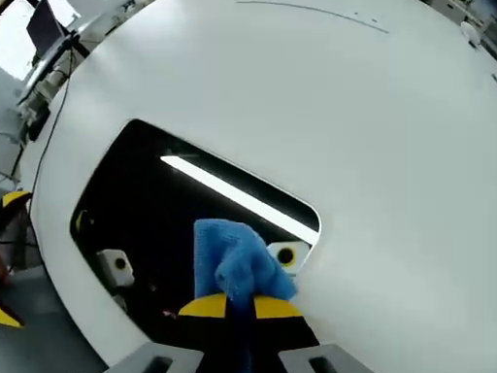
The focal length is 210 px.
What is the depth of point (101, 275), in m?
0.164
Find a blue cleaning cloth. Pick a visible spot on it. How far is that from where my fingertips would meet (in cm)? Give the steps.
Where the fingertips would meet: at (248, 286), depth ≈ 12.8 cm
Blue cleaning cloth: at (234, 264), depth ≈ 10.2 cm
Ahead = object depth - fingertip depth = 10.2 - 12.8 = -2.6 cm
Right of the fingertips ≈ -1.0 cm
Down from the fingertips ≈ -2.4 cm
Distance = √(ahead² + right² + down²) = √((-2.6)² + (-1.0)² + (-2.4)²) = 3.7 cm
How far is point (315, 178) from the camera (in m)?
0.141
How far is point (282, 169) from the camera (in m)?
0.150
